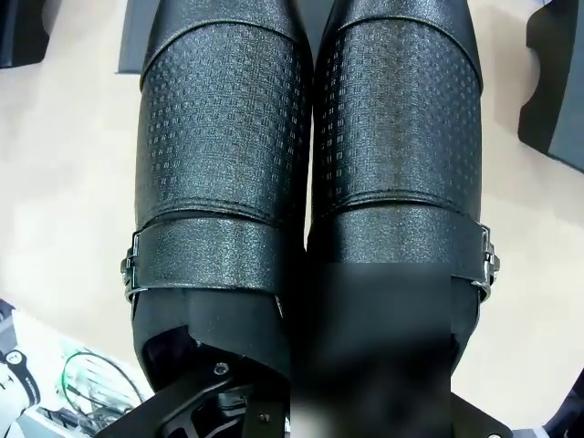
Input: What's the depth to the spot at pixel (172, 282)?
Output: ~0.097 meters.
Input: Which is the more faraway one, the spot at pixel (548, 181) or the spot at pixel (68, 345)?
Output: The spot at pixel (68, 345).
Input: How far do you reckon the spot at pixel (172, 282) is from the spot at pixel (118, 31)?
Output: ~0.365 meters.
Input: Tell me which of the spot at pixel (224, 209) and the spot at pixel (118, 31) sits nearer to the lens.
Output: The spot at pixel (224, 209).
